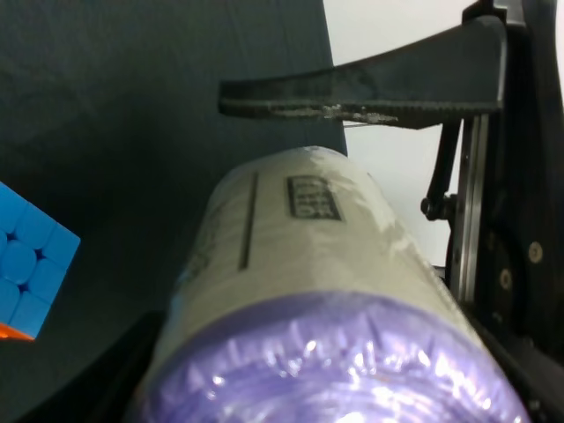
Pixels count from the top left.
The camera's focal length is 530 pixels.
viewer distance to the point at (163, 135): 38.7 centimetres
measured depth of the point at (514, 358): 8.2 centimetres
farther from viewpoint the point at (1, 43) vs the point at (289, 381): the point at (1, 43)
